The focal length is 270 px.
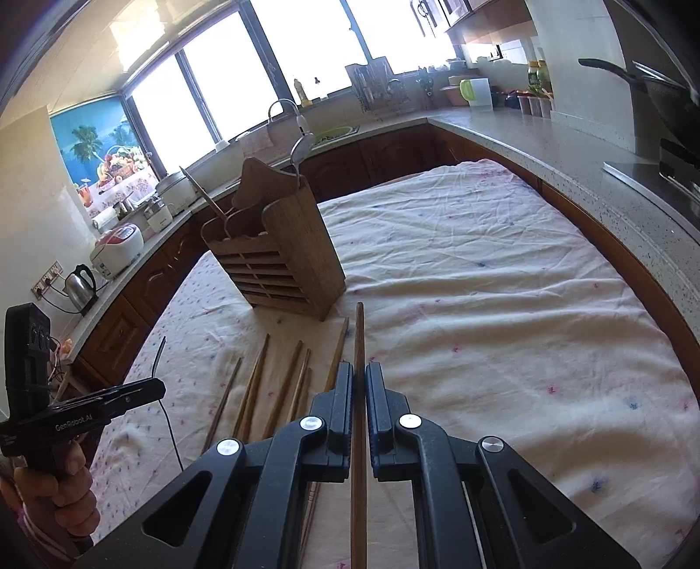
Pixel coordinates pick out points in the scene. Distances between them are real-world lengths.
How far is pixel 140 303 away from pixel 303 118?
138.7 centimetres

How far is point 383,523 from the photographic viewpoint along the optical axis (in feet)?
0.429

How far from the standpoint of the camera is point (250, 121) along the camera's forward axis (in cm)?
162.7

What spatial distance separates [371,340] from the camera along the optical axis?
0.254m

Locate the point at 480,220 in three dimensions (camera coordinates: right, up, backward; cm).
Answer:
(17.5, 11.1, -33.7)

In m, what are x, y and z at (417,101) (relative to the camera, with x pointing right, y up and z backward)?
(0.366, 1.178, -1.246)

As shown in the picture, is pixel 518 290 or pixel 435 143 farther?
pixel 435 143

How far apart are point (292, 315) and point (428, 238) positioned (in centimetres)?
20.3

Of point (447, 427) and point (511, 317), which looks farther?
point (511, 317)

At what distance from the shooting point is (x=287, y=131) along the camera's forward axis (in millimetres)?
1517

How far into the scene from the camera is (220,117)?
1.580m

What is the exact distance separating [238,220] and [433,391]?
25.6 centimetres

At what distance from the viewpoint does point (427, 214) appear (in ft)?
1.298

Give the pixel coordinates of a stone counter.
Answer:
(568, 148)

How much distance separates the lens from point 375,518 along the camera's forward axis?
0.442ft

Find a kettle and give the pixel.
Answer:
(81, 284)

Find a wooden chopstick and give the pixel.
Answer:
[359, 349]

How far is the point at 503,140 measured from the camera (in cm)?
44.2

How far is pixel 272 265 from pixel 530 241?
0.986 ft

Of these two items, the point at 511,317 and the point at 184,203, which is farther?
the point at 184,203

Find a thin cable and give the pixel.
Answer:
(169, 426)
